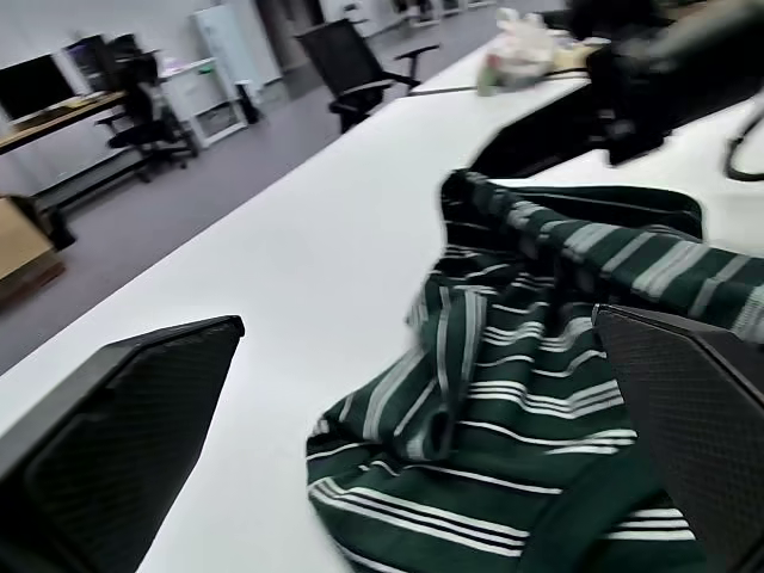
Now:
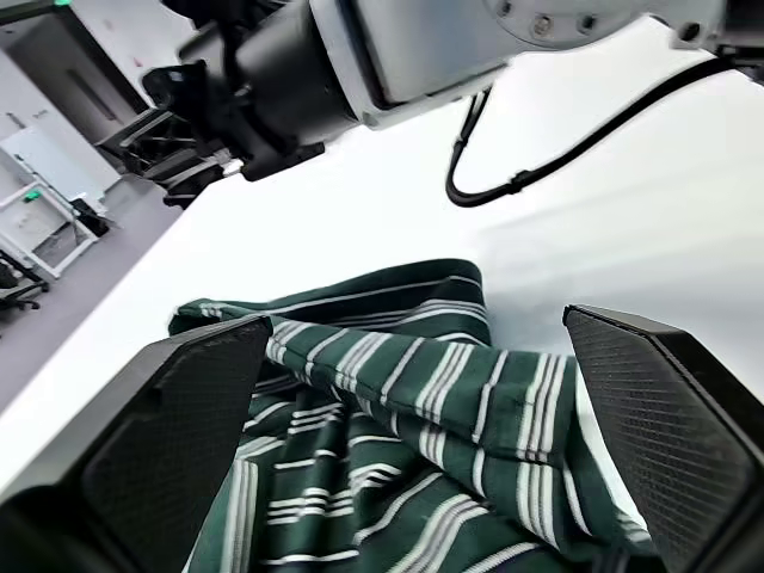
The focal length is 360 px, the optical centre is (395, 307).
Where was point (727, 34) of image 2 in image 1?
out of view
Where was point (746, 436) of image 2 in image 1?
on the gripper
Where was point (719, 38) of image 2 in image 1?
out of view
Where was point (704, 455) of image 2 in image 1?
on the gripper
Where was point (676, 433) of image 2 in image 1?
on the gripper
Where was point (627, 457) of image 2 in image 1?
on the gripper
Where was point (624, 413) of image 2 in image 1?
on the gripper
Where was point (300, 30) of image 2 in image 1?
out of view
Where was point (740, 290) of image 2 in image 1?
out of view
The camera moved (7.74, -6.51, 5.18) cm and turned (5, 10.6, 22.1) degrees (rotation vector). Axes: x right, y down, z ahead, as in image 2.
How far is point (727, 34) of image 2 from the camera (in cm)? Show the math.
Match in image 1: out of view, so can't triangulate
Estimated depth ≈ 10.3 cm
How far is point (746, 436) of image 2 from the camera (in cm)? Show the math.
Match in image 1: it moves with the camera, so can't triangulate
Estimated depth ≈ 5.0 cm
